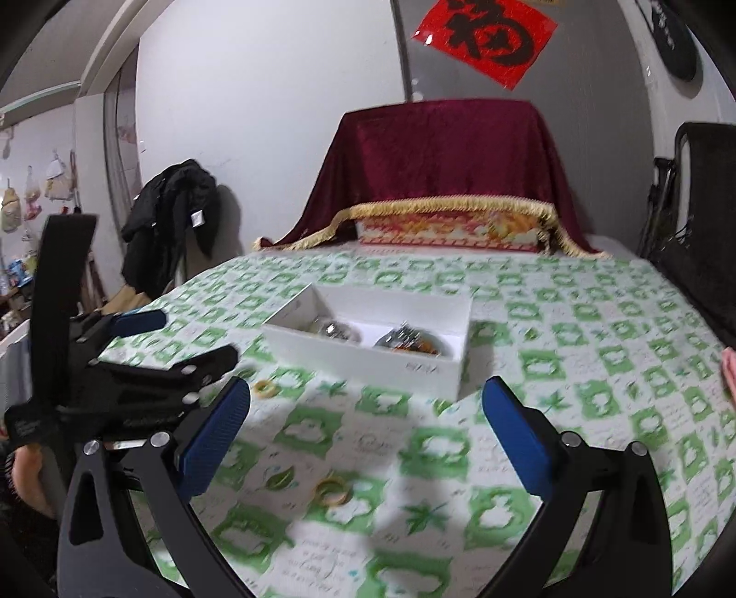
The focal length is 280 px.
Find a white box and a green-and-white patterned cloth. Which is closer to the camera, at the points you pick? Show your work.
White box: at (371, 312), depth ≈ 31.3 cm
Green-and-white patterned cloth: at (599, 345), depth ≈ 22.2 cm
Depths: 22.2 < 31.3
Closer to the camera: green-and-white patterned cloth
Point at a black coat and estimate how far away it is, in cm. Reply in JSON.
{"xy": [159, 219], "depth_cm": 82.1}
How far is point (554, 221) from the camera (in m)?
0.454
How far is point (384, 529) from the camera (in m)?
0.121
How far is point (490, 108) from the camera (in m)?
0.396
